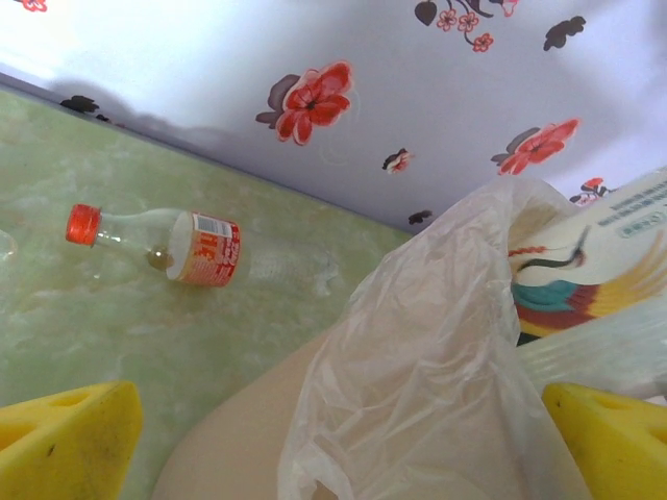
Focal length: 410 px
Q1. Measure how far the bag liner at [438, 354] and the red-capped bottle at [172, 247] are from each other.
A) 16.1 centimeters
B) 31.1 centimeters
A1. B)

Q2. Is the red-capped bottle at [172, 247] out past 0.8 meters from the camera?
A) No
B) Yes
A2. A)

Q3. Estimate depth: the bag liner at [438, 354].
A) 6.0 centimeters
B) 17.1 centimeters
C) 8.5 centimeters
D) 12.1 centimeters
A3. C)

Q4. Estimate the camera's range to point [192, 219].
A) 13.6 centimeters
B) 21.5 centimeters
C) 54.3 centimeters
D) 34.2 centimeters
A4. D)

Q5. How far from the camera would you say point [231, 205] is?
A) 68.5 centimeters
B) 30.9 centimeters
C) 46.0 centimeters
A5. C)

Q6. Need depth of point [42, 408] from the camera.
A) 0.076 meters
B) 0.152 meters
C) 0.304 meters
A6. A)

